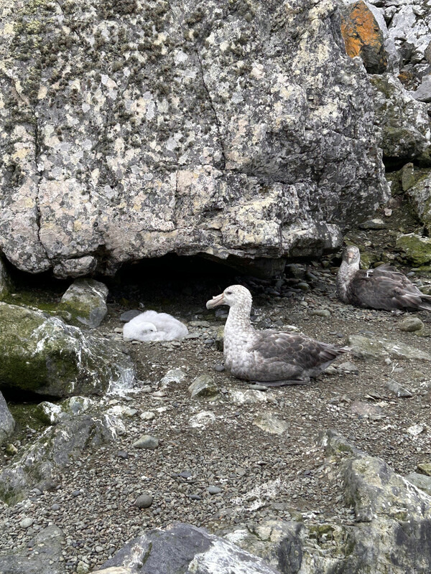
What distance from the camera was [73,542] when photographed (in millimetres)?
3209

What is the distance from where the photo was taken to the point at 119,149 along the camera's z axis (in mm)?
6418

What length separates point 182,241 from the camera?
6473 mm

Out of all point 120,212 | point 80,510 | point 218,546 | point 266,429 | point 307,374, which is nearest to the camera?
point 218,546

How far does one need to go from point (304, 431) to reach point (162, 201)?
317 centimetres

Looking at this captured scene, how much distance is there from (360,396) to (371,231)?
563 centimetres

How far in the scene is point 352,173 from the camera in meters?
7.27

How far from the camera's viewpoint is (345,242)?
9586mm

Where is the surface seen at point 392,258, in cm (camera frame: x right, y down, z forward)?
(290, -47, 939)

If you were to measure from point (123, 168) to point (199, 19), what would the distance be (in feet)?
6.19

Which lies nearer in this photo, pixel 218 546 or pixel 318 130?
pixel 218 546

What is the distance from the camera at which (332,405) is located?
493 cm

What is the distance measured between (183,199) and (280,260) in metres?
1.76

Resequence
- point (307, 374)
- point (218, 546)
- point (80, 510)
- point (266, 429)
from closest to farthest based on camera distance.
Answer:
point (218, 546) → point (80, 510) → point (266, 429) → point (307, 374)

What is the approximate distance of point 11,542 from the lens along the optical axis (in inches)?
128

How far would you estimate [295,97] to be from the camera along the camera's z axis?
6570 millimetres

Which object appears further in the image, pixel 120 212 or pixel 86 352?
pixel 120 212

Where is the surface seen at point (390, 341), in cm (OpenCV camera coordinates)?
(197, 61, 645)

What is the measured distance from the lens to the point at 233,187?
6512mm

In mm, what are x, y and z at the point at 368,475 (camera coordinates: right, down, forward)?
(907, 1121, 3406)

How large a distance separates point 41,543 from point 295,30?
6000 millimetres

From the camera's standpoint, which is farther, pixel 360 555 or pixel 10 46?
pixel 10 46

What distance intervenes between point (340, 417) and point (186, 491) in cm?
162
